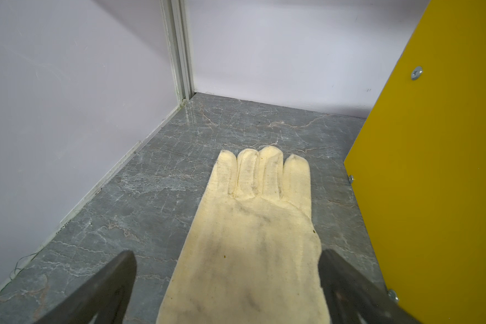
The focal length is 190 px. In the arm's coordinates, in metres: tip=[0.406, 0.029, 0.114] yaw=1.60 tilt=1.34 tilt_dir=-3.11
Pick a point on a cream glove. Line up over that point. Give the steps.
Cream glove: pixel (245, 276)
Spot straight below the gripper: (223, 315)
Gap right in the picture ≈ 0.020 m
Gap up in the picture ≈ 0.026 m
Picture right, in the arm's axes = (cos(yaw), sin(yaw)) = (cos(1.60), sin(1.60)) = (-0.029, 1.000)
Picture up, in the arm's axes = (-sin(yaw), cos(yaw)) = (-1.000, -0.029)
Move = gap right * picture right + gap up * picture up = 0.020 * (-0.029, 1.000) + 0.026 * (-1.000, -0.029) = (-0.027, 0.019) m
Target = tip + move = (0.406, 0.029) + (-0.027, 0.019) = (0.379, 0.048) m
Length of the move = sqrt((-0.027)^2 + 0.019^2) = 0.033 m
Lined up before moving (within 0.02 m)? 0.033 >= 0.02, so no
